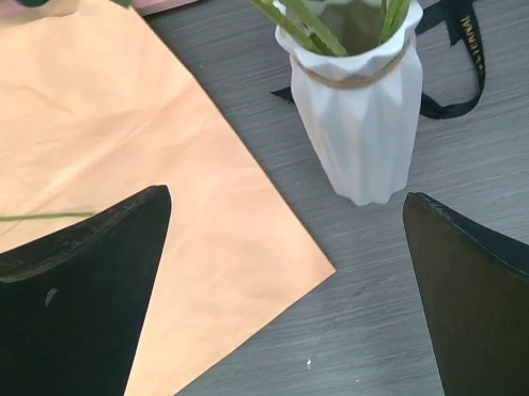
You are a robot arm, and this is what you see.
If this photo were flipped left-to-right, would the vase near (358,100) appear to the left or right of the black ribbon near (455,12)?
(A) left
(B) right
B
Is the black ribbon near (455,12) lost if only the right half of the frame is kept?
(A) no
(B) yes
A
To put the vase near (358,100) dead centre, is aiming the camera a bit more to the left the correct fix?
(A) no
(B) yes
A
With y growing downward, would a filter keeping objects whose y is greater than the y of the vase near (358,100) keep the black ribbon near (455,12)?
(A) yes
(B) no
B
